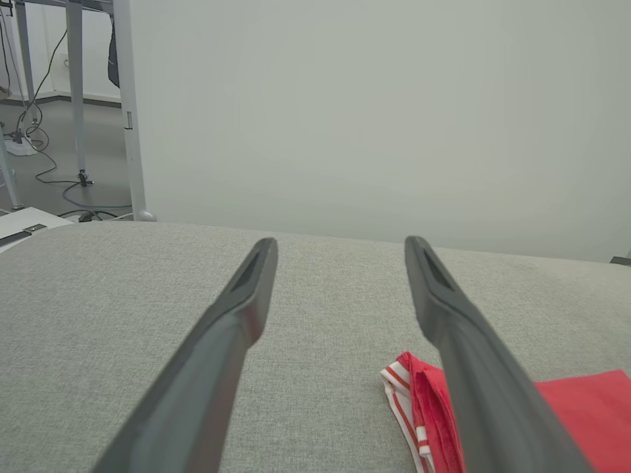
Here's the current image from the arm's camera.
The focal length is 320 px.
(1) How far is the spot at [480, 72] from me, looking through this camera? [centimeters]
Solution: 52.8 centimetres
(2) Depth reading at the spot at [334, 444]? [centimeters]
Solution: 20.8 centimetres
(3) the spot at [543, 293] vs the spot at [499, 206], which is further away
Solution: The spot at [499, 206]
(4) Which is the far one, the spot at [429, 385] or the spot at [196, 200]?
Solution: The spot at [196, 200]
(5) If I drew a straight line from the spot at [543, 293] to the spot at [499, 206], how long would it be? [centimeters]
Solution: 29.6 centimetres
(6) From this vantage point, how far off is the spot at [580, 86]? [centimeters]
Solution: 53.2 centimetres
